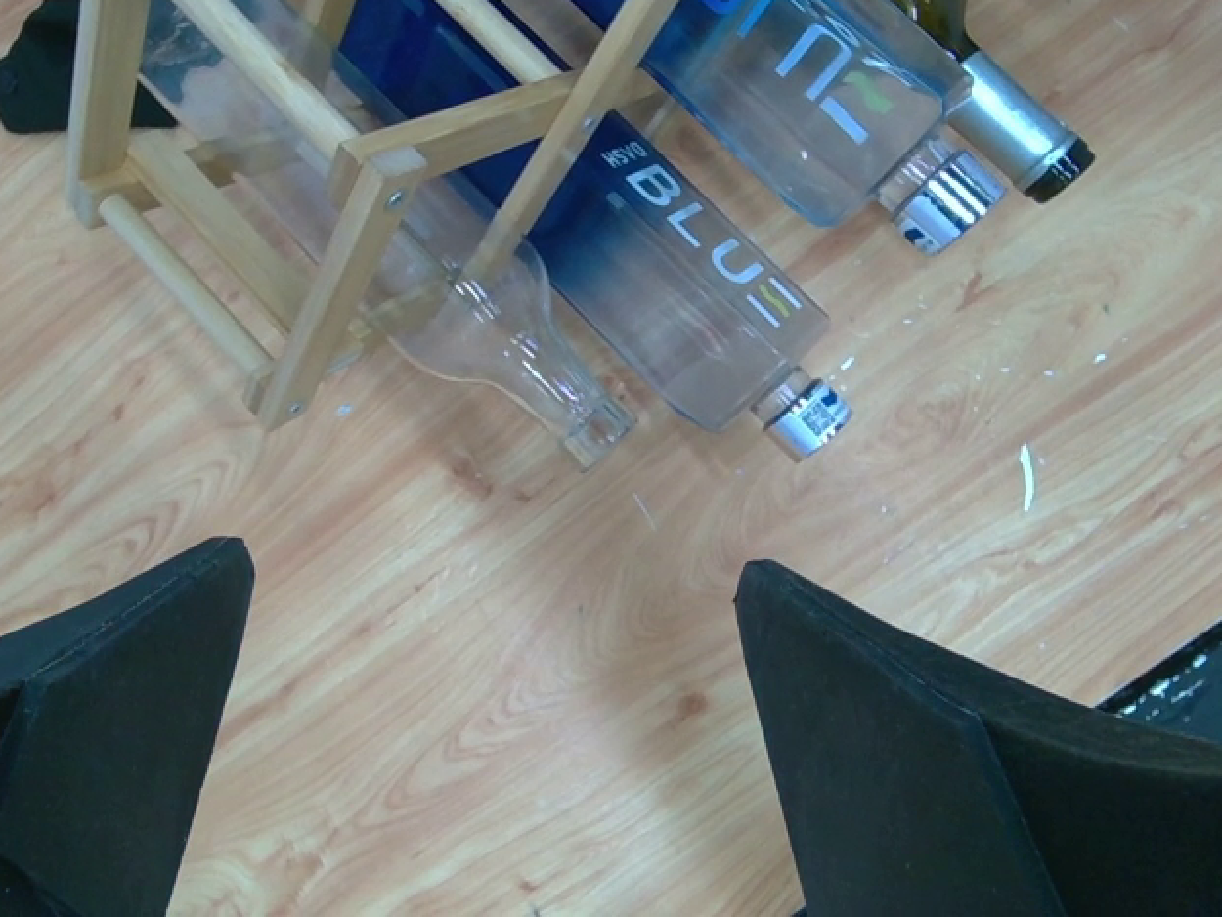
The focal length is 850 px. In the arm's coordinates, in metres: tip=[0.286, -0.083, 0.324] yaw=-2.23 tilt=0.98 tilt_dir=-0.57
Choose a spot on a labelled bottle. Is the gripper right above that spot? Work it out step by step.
Labelled bottle: at (700, 311)
Spot straight below the gripper: (573, 548)
Gap right in the picture ≈ 0.057 m
Gap up in the picture ≈ 0.103 m
Picture right, in the arm's axes = (cos(yaw), sin(yaw)) = (cos(-2.23), sin(-2.23)) = (-0.612, -0.790)
Picture up, in the arm's axes = (-sin(yaw), cos(yaw)) = (0.790, -0.612)
Move = gap right * picture right + gap up * picture up = 0.057 * (-0.612, -0.790) + 0.103 * (0.790, -0.612) = (0.046, -0.108) m
New position = tip + move = (0.286, -0.083) + (0.046, -0.108) = (0.332, -0.191) m
Distance to move = sqrt(0.046^2 + (-0.108)^2) = 0.117 m
Lined up (within 0.02 m)? 0.117 >= 0.02, so no
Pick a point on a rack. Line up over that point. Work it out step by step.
Rack: at (135, 174)
Spot straight below the gripper: (573, 548)
Gap right in the picture ≈ -0.165 m
Gap up in the picture ≈ 0.143 m
Picture right, in the arm's axes = (cos(yaw), sin(yaw)) = (cos(-2.23), sin(-2.23)) = (-0.612, -0.790)
Picture up, in the arm's axes = (-sin(yaw), cos(yaw)) = (0.790, -0.612)
Move = gap right * picture right + gap up * picture up = -0.165 * (-0.612, -0.790) + 0.143 * (0.790, -0.612) = (0.214, 0.043) m
New position = tip + move = (0.286, -0.083) + (0.214, 0.043) = (0.500, -0.040) m
Distance to move = sqrt(0.214^2 + 0.043^2) = 0.218 m
Already lined up (within 0.02 m)? 0.218 >= 0.02, so no
